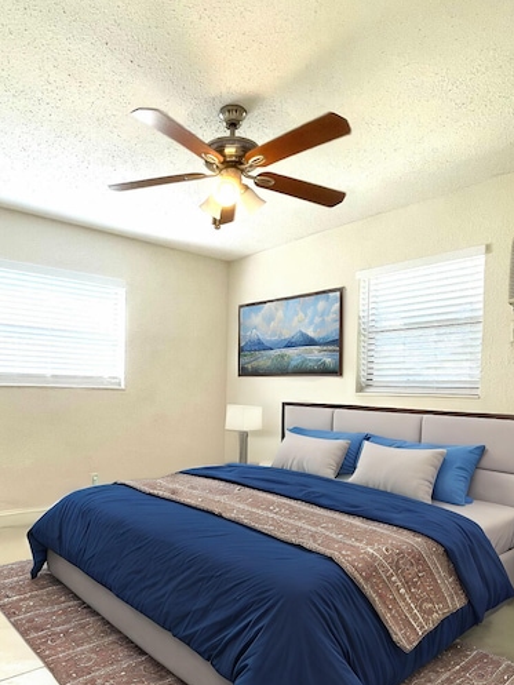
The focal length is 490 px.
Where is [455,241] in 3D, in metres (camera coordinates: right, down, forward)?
(1.44, -0.70, 3.91)

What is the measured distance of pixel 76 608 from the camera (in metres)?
2.53

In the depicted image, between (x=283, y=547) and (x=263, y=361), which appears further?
(x=263, y=361)

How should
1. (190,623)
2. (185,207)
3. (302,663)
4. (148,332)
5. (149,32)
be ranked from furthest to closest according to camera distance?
(148,332) → (185,207) → (149,32) → (190,623) → (302,663)

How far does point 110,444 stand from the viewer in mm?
4563

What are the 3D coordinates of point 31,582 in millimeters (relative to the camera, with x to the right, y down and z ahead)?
(-1439, 1528, 2821)

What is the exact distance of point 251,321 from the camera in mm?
5358

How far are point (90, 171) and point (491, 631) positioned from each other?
3.69 metres

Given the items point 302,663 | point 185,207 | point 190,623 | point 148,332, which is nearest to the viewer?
point 302,663

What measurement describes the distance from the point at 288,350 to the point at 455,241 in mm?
1748

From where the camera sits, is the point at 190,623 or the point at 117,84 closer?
the point at 190,623

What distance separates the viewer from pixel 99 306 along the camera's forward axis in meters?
4.62

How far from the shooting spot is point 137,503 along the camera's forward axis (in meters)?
2.67

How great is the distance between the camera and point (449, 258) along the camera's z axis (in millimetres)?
3925

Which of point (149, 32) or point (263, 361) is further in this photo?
point (263, 361)

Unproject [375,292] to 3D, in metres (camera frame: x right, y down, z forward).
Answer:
(0.99, -0.39, 4.42)

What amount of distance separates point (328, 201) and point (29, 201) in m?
2.46

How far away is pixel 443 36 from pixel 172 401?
377cm

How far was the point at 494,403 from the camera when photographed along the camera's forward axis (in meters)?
3.59

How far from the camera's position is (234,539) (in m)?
2.13

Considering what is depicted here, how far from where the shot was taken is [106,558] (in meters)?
2.31

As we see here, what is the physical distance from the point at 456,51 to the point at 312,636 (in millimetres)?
2439

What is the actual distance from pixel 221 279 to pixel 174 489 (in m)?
3.08
